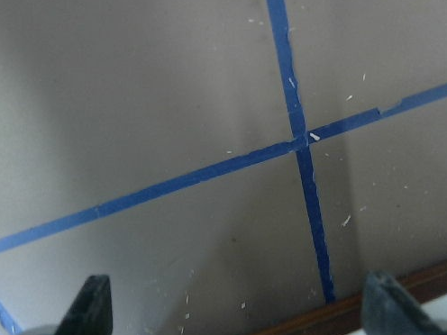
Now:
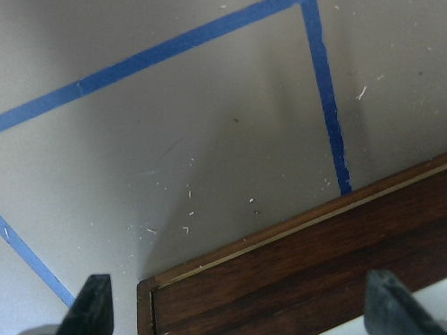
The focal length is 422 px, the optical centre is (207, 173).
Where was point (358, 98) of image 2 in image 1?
[343, 225]
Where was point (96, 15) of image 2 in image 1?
[119, 156]
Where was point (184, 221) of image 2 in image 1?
[180, 323]
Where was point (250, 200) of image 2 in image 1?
[243, 306]
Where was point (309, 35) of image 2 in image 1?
[302, 175]
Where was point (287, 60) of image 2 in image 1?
[281, 194]
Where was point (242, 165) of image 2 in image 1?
[237, 276]
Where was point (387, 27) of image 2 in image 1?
[370, 170]
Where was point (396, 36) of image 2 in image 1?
[378, 177]
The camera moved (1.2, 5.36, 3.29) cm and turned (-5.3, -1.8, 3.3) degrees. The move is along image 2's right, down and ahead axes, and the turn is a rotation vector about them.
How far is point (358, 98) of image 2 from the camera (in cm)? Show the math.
In image 1: (343, 225)
Lens distortion: small
Corrected for the turn = (343, 225) rotated by (5.3, 1.8, -3.3) degrees = (359, 178)
Shift in y = 178 - 98 = 80 px
Pixels from centre = 178 - 173 = 5 px
Depth = (focal length * move down - pixels from centre * move ahead) / shift = (422 * 5.36 - 5 * 3.29) / 80 = (2261.92 - 16.45) / 80 = 2245.47 / 80 = 28.1 cm
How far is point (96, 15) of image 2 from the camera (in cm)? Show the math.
In image 1: (119, 156)
Lens distortion: small
Corrected for the turn = (119, 156) rotated by (5.3, 1.8, -3.3) degrees = (130, 122)
Shift in y = 122 - 15 = 107 px
Pixels from centre = 122 - 173 = -51 px
Depth = (focal length * move down - pixels from centre * move ahead) / shift = (422 * 5.36 - (-51) * 3.29) / 107 = (2261.92 - (-167.79)) / 107 = 2429.71 / 107 = 22.7 cm
